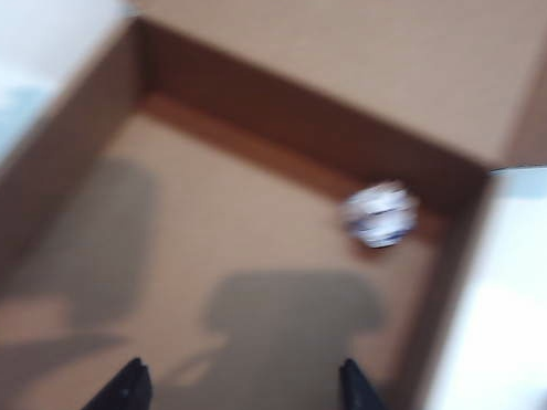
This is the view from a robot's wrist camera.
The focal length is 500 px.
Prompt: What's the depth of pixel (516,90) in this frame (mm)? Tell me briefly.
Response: Roughly 235 millimetres from the viewpoint.

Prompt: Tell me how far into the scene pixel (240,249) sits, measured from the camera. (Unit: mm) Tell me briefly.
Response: It's 270 millimetres away.

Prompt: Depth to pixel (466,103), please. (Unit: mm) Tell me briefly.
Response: Its depth is about 234 millimetres.

